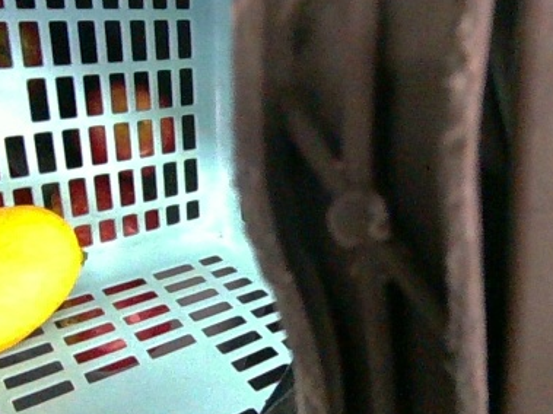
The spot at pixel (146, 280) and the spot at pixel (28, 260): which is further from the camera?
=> spot at pixel (146, 280)
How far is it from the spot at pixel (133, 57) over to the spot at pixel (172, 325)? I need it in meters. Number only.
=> 0.136
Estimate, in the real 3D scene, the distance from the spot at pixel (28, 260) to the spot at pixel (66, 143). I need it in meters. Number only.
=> 0.067
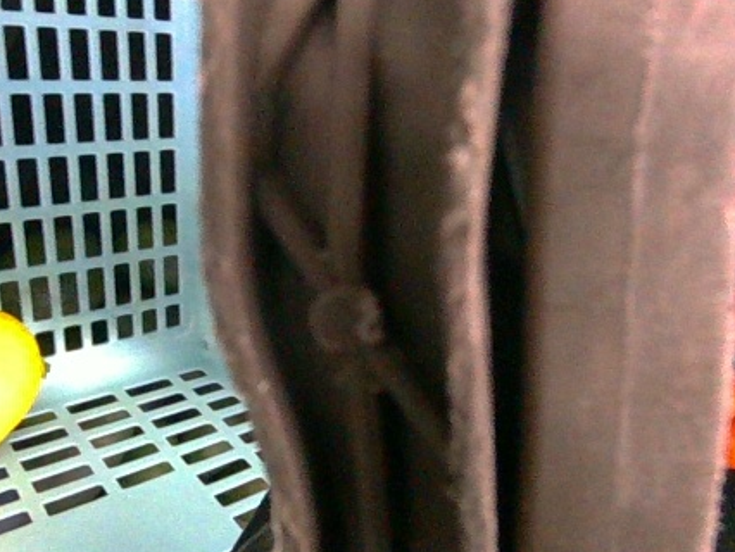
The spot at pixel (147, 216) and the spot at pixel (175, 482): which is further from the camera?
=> spot at pixel (147, 216)
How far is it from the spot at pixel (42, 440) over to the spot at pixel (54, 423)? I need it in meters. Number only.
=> 0.011
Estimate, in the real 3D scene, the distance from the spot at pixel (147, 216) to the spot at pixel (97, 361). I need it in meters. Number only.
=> 0.070
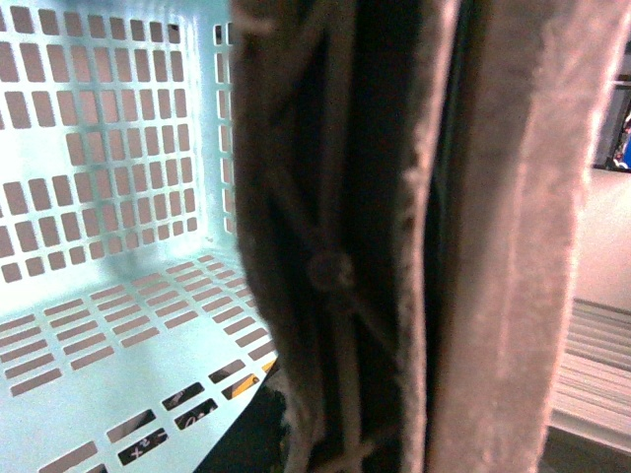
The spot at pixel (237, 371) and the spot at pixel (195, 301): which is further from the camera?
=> spot at pixel (195, 301)
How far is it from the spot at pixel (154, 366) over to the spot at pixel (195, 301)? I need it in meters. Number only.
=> 0.064
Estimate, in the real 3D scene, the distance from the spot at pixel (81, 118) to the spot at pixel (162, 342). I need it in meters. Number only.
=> 0.159
